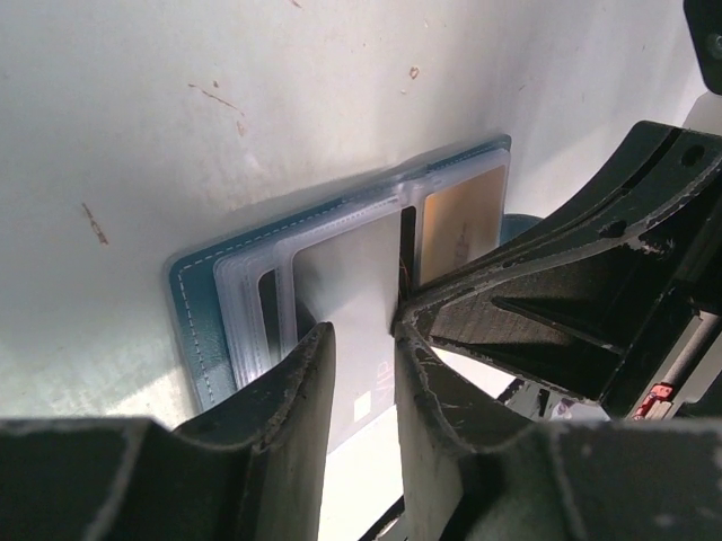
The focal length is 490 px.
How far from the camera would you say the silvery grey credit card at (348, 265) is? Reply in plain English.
16.0 centimetres from the camera.
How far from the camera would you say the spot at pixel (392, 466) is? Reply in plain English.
26.9 centimetres from the camera.
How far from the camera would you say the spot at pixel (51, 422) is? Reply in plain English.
3.5 centimetres from the camera.
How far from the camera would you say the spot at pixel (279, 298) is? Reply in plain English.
14.3 centimetres from the camera.
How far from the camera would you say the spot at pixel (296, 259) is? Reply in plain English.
14.3 centimetres from the camera.
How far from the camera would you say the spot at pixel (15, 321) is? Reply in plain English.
10.0 centimetres from the camera.
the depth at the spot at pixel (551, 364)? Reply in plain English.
Looks like 18.5 centimetres.
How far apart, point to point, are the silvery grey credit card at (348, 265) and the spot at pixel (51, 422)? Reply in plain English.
I'd say 12.7 centimetres.
